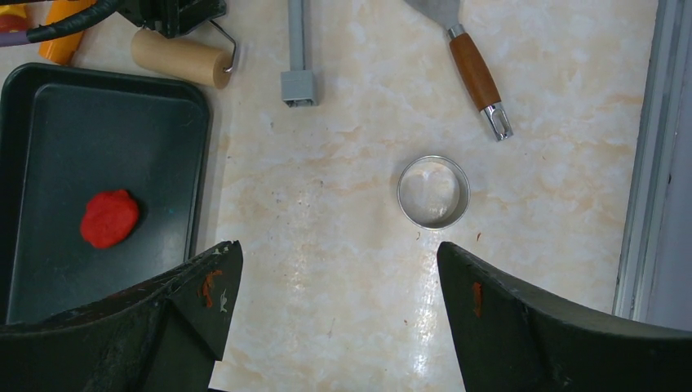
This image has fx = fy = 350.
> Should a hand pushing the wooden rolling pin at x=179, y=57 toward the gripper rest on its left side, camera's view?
yes
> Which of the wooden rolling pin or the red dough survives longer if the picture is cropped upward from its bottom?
the wooden rolling pin
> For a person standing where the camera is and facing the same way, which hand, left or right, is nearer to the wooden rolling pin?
left
